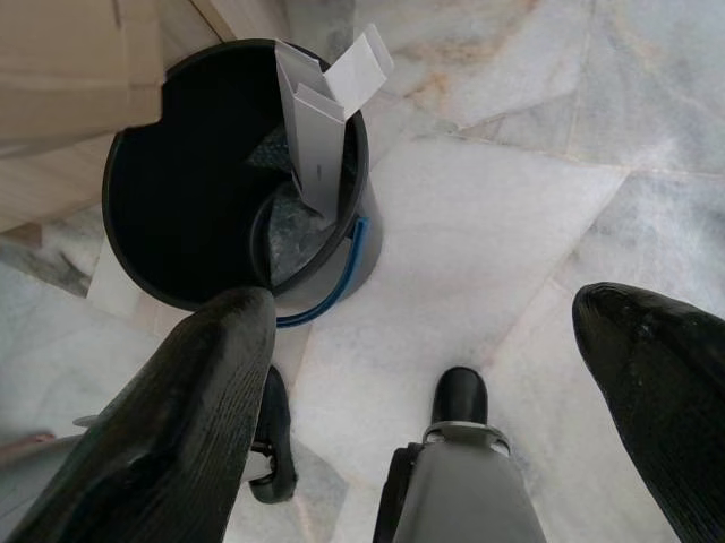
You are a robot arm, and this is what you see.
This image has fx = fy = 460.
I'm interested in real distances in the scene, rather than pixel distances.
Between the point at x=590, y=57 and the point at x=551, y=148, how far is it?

0.144 m

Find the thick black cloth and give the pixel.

This photo doesn't show any thick black cloth.

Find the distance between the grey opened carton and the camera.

0.417 m

